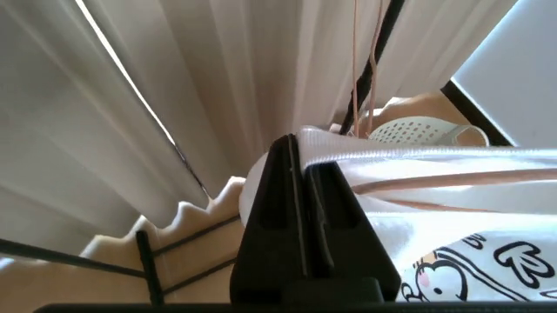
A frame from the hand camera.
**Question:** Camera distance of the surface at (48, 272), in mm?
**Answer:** About 1184 mm

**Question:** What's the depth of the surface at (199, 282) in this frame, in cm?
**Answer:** About 116.2 cm

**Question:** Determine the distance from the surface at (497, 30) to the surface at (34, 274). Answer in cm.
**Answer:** About 218.1 cm

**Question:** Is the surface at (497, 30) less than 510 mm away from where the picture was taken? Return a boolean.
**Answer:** False

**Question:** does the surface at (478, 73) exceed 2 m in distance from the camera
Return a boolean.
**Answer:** False

